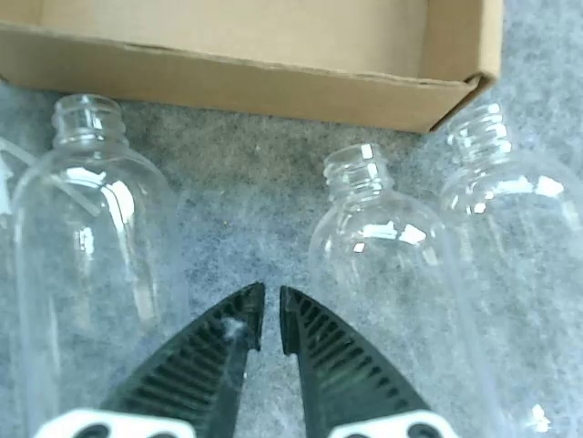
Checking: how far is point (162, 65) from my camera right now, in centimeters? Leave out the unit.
11
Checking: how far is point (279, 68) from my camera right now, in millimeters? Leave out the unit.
109
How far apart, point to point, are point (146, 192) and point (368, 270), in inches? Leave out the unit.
3
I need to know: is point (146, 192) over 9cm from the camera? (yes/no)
yes
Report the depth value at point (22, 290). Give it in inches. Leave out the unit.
5
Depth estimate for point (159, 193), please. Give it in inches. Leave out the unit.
6
